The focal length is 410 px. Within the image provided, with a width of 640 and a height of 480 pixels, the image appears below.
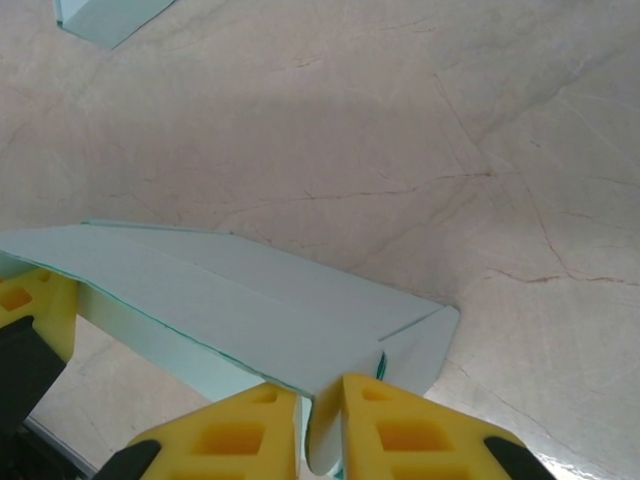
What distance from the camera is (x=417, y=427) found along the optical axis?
0.070 m

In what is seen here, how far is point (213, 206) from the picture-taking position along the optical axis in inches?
10.88

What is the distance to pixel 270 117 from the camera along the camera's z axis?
0.254m

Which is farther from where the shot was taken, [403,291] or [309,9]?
[309,9]

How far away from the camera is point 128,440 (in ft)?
1.041

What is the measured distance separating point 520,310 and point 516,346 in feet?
0.054

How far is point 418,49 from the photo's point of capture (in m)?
0.210

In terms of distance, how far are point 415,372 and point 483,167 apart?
10.4 centimetres

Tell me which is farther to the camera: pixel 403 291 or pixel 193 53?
pixel 193 53

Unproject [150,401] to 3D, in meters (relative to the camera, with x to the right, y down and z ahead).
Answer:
(-0.129, 0.124, 0.306)

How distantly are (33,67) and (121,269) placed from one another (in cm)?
38.3

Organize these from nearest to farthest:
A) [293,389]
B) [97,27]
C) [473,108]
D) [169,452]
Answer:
[169,452]
[293,389]
[473,108]
[97,27]

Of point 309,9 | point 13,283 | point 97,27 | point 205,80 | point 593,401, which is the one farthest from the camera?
point 97,27

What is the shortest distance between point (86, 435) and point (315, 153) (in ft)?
1.033

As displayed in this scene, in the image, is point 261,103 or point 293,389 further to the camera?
point 261,103

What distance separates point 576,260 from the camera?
0.176 metres

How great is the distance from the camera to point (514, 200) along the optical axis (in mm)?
188

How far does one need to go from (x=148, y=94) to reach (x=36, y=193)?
0.176m

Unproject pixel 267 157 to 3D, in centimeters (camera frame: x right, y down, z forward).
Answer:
(-3.3, -5.2, 25.5)

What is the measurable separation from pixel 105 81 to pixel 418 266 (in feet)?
0.991

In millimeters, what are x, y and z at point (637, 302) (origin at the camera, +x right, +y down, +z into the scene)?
(129, 25, 166)

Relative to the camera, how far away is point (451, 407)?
201 mm

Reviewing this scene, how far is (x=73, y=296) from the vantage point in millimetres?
167
